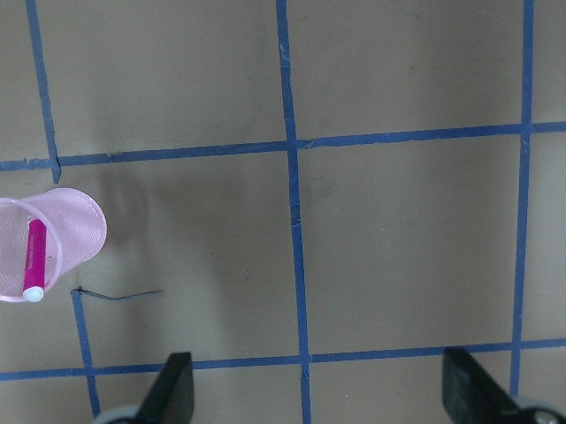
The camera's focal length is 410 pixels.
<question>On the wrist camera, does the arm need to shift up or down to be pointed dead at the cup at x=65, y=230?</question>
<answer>Aiming the end effector at the cup at x=65, y=230 requires, in the camera image, a move up.</answer>
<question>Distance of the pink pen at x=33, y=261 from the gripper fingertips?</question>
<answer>Straight-line range from the fingertips to the pink pen at x=33, y=261: 29.7 centimeters.</answer>
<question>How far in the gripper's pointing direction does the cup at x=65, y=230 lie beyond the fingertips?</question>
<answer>Only counting the approach direction, the cup at x=65, y=230 is forward of the fingertip plane by 19.9 centimeters.</answer>
